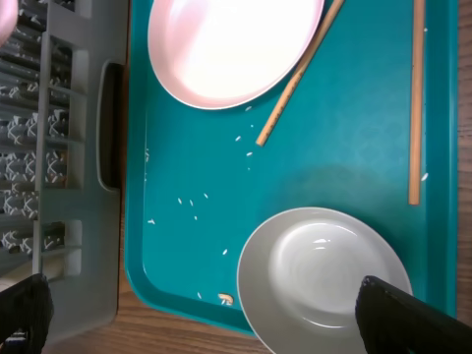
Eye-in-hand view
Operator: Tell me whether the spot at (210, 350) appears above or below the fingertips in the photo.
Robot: Below
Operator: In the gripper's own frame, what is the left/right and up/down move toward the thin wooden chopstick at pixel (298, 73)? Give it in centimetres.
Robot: Right 8.2 cm, then up 3.7 cm
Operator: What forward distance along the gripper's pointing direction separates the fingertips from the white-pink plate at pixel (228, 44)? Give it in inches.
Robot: 10.7 in
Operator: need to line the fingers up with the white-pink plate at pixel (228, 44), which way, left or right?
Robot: Right
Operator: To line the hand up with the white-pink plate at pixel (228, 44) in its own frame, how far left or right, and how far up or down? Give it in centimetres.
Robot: Right 2.4 cm, then up 5.8 cm
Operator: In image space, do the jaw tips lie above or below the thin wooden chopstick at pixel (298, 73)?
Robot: Below
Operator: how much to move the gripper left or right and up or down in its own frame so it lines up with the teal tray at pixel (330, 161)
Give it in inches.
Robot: Right 4.2 in, then down 1.1 in
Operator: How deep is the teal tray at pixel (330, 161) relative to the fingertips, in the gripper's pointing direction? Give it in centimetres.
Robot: 17.7 cm
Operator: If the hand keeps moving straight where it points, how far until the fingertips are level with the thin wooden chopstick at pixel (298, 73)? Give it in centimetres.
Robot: 22.1 cm
